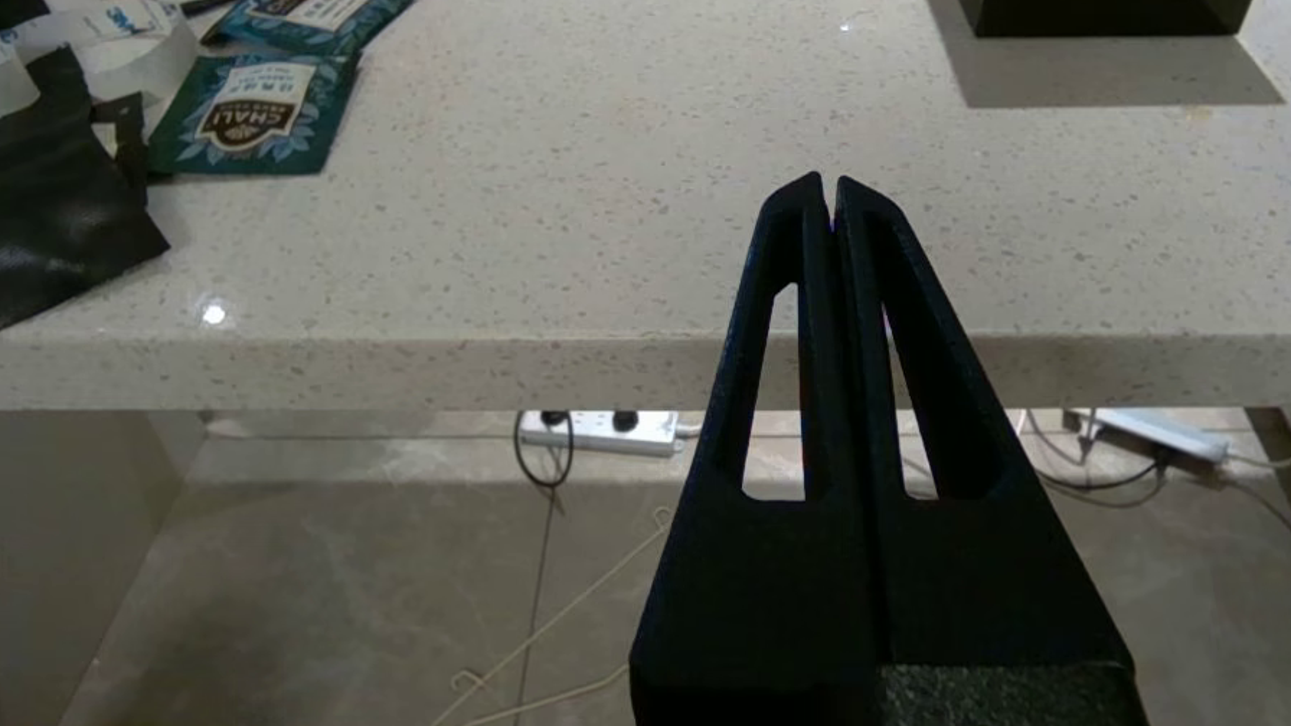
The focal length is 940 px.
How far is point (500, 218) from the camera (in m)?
0.36
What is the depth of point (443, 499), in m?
1.26
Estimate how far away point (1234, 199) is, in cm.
37.0
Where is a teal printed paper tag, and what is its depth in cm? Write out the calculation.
Location: (251, 118)
Opposite edges: (167, 113), (342, 116)
Span in the image = √((342 - 167)² + (116 - 113)²) = 175 px
Physical span ≈ 7.4 cm
Distance from the camera = focal length · physical span / span in the image = 940 · 7.4 / 175 = 39.7 cm
